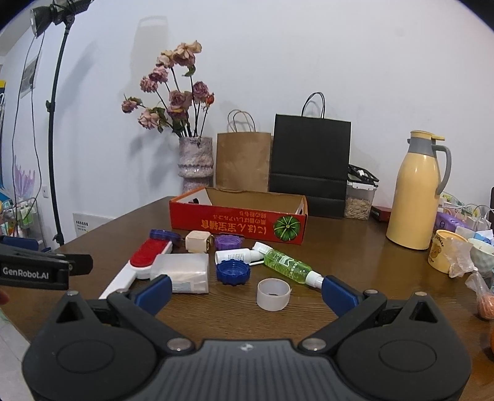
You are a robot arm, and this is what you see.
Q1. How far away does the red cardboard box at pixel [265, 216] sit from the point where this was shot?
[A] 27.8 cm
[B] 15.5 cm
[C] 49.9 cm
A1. C

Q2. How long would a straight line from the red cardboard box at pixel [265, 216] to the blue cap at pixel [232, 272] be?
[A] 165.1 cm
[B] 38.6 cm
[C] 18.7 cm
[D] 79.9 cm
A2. C

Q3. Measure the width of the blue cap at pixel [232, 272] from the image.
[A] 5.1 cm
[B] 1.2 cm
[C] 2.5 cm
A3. A

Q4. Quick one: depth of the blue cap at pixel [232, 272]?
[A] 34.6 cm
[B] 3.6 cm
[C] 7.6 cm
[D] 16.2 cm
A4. A

